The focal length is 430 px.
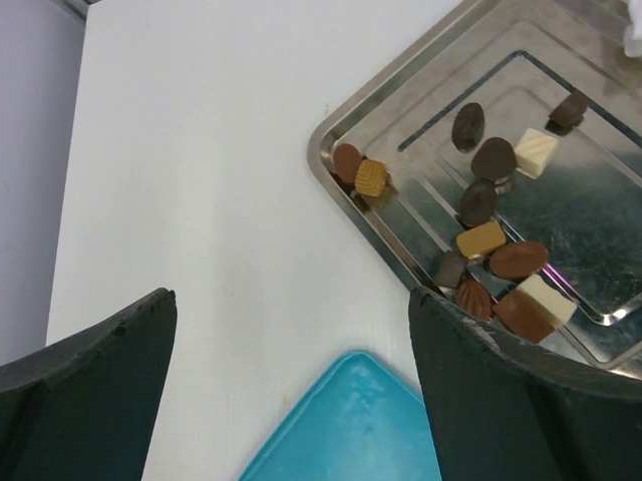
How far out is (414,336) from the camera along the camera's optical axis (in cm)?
14.1

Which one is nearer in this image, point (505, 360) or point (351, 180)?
point (505, 360)

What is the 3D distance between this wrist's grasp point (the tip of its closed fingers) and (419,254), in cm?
21.6

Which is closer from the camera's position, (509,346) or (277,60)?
(509,346)

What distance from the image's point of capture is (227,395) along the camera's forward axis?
0.369m

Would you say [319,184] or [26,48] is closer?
[319,184]

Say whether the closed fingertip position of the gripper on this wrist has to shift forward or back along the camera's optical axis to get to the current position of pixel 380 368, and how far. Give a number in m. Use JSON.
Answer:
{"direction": "forward", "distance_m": 0.184}

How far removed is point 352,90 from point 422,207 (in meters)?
0.133

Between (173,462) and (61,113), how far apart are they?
44.8 centimetres

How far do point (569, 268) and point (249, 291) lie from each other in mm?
251

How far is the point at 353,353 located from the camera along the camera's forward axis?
340mm

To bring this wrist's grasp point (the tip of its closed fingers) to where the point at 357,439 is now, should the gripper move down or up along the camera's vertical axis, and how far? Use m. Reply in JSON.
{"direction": "down", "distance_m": 0.130}

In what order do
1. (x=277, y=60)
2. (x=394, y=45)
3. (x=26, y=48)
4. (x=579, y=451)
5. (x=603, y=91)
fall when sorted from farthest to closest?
(x=26, y=48) → (x=277, y=60) → (x=394, y=45) → (x=603, y=91) → (x=579, y=451)

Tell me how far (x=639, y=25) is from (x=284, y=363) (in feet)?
1.149

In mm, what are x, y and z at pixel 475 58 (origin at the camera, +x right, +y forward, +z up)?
(130, 371, 153)

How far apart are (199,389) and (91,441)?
12.40 inches

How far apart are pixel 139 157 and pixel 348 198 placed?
0.821 feet

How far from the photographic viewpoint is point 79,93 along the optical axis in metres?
0.528

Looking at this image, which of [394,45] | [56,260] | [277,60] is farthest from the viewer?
[56,260]

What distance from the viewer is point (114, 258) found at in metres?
0.446

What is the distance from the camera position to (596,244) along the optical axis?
311mm

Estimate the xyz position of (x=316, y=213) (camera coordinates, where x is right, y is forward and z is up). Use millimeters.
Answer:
(-5, 383, 23)

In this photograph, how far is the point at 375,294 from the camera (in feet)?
1.149

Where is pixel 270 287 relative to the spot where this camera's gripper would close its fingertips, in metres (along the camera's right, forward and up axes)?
(-0.034, 0.231, -0.022)

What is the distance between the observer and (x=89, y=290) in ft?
1.464

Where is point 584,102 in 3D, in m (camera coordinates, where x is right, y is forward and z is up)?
(0.190, 0.323, 0.100)

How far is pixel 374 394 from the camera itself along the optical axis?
33.0cm
